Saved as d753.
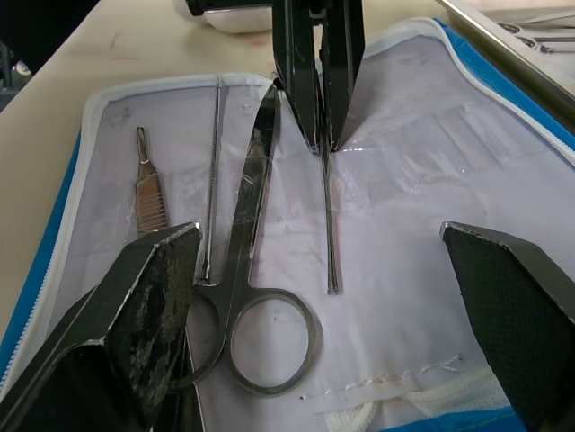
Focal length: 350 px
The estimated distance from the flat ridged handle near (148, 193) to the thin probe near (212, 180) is 2.2 cm.
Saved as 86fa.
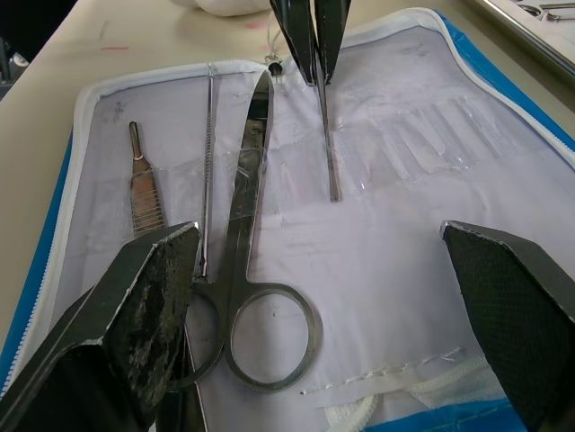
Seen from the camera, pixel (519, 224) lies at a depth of 9.8 cm.
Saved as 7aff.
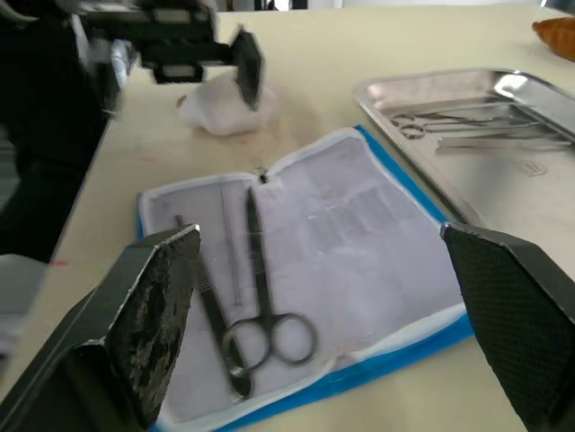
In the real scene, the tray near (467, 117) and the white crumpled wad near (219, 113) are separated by 23.8 cm, point to point.
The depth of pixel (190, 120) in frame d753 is 14.7 cm.
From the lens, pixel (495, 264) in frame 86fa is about 8.1 cm away.
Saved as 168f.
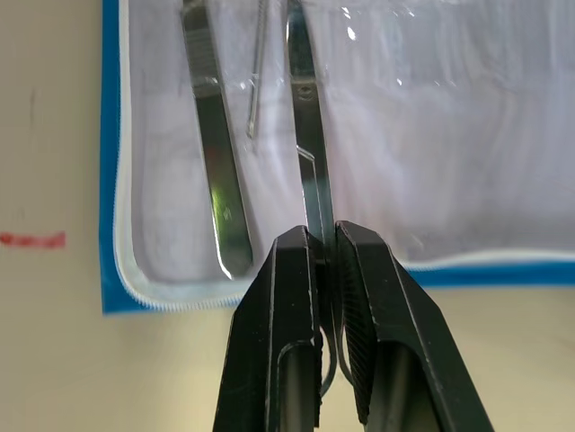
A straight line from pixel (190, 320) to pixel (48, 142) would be 7.9 cm long.
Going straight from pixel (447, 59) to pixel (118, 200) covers 13.1 cm.
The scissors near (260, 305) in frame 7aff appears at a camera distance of 18.0 cm.
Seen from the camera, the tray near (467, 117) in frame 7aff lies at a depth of 34.3 cm.
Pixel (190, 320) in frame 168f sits 12.4 cm from the camera.
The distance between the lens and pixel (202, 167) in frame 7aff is 28.0 cm.
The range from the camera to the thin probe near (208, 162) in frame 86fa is 12.6 cm.
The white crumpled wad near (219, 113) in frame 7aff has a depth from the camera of 29.3 cm.
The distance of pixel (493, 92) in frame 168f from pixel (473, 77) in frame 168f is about 1.0 cm.
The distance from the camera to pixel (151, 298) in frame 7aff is 6.8 cm.
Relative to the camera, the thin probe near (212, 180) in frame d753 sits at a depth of 12.6 cm.
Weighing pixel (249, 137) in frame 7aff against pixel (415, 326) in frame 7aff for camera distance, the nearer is pixel (415, 326) in frame 7aff.
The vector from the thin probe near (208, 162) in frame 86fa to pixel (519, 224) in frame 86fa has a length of 9.9 cm.
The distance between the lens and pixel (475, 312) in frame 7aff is 8.4 cm.
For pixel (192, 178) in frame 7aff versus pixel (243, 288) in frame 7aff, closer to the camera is pixel (243, 288) in frame 7aff.
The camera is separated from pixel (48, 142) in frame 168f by 12.1 cm.
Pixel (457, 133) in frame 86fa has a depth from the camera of 12.1 cm.
